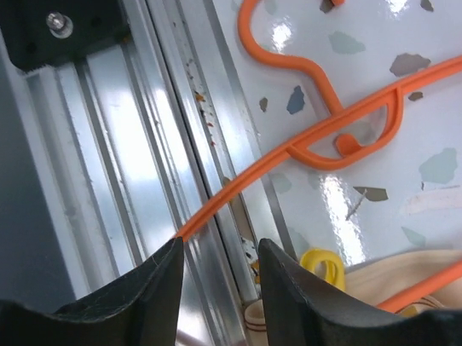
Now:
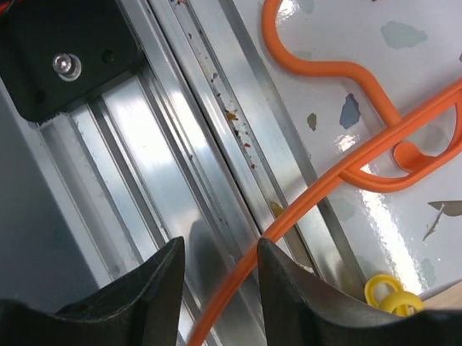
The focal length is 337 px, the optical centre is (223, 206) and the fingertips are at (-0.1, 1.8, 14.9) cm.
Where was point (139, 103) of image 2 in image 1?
[119, 73]
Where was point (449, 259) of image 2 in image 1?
[368, 239]
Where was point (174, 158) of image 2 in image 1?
[144, 129]
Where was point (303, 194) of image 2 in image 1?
[250, 166]
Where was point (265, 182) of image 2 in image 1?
[221, 159]
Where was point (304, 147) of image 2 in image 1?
[256, 127]
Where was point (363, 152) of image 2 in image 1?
[310, 132]
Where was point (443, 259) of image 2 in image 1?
[363, 238]
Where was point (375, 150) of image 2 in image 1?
[320, 131]
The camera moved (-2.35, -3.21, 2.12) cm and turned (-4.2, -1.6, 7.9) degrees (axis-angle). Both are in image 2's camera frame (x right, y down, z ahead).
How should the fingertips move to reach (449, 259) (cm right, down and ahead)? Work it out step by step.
In image 1: (368, 239)
Lens distortion: small
Corrected for the turn = (368, 239) rotated by (4.2, 1.6, -7.9) degrees = (380, 193)
Disparity in x = 380 - 449 = -69 px
Pixels from centre = 380 - 223 = 157 px
Depth = (focal length * move right - pixels from centre * move ahead) / disparity = (337 * (-2.35) - 157 * 2.12) / (-69) = (-791.95 - 332.84) / (-69) = -1124.79 / (-69) = 16.3 cm
Right of the camera ≈ 11.2 cm
Down from the camera ≈ 2.6 cm
Offset = (right, down, depth) - fingertips = (11.2, 2.6, 16.3) - (-0.1, 1.8, 14.9) = (11.3, 0.8, 1.4) cm
Would the fingertips close on that exact spot? no
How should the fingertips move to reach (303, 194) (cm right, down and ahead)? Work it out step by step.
In image 1: (250, 166)
Lens distortion: small
Corrected for the turn = (250, 166) rotated by (4.2, 1.6, -7.9) degrees = (252, 137)
Disparity in y = 137 - 194 = -57 px
Pixels from centre = 137 - 206 = -69 px
Depth = (focal length * move down - pixels from centre * move ahead) / disparity = (337 * (-3.21) - (-69) * 2.12) / (-57) = (-1081.77 - (-146.28)) / (-57) = -935.49 / (-57) = 16.4 cm
Right of the camera = (x - centre x) * depth / focal length = (303 - 223) * 16.4 / 337 = 3.9 cm
Down from the camera = (y - centre y) * depth / focal length = (194 - 206) * 16.4 / 337 = -0.6 cm
Offset = (right, down, depth) - fingertips = (3.9, -0.6, 16.4) - (-0.1, 1.8, 14.9) = (4.0, -2.4, 1.5) cm
Would the fingertips close on that exact spot? no
